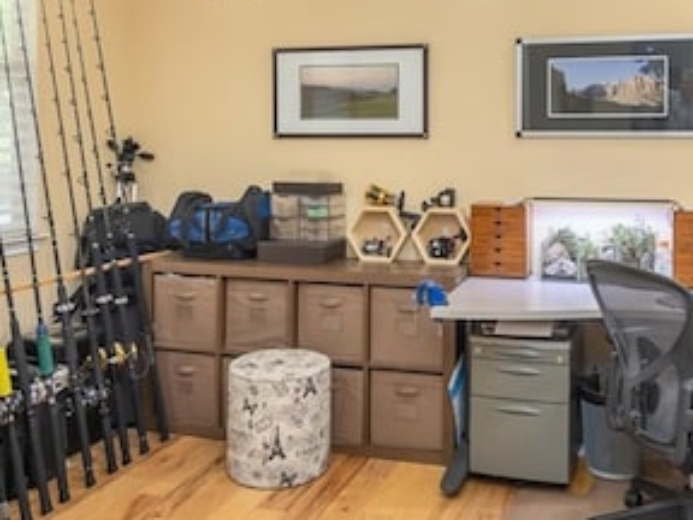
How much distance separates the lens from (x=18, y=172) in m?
3.69

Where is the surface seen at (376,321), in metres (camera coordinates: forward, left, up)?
(3.53, -0.14, -0.26)

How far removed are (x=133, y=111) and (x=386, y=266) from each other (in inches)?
66.4

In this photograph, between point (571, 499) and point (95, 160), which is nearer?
point (571, 499)

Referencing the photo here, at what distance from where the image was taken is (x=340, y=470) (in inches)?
138

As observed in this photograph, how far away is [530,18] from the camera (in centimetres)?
354

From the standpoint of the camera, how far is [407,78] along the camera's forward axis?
149 inches

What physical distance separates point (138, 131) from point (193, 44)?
1.82 feet

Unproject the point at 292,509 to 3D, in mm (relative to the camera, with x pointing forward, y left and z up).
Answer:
(3179, 190, -924)

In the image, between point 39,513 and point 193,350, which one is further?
point 193,350

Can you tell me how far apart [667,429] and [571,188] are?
142 centimetres

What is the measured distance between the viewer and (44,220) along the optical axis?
12.6 ft

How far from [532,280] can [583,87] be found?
0.90 metres

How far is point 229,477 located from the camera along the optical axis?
345cm

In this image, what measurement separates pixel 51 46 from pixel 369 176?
1.59 meters

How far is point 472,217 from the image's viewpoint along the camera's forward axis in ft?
11.7

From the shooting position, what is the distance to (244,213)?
385 centimetres

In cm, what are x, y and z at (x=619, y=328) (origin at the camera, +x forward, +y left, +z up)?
(256, -89, -22)

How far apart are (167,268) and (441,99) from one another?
1.51 m

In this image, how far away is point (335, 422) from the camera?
12.0ft
